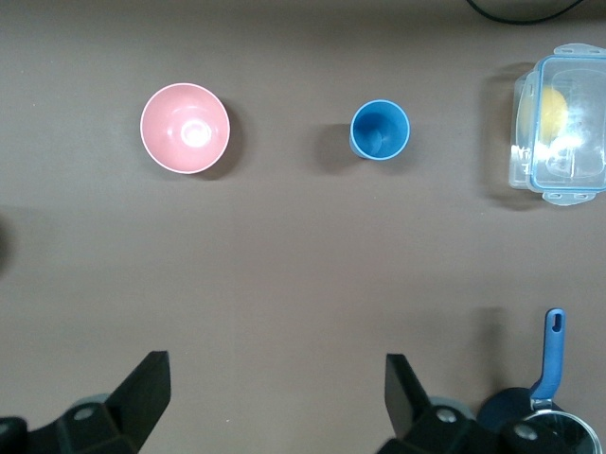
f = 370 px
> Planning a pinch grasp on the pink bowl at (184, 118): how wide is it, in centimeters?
13.3 cm
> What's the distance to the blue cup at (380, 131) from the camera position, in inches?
23.7 in
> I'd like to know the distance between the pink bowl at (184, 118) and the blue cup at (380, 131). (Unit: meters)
0.318 m
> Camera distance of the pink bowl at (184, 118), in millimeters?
585 mm
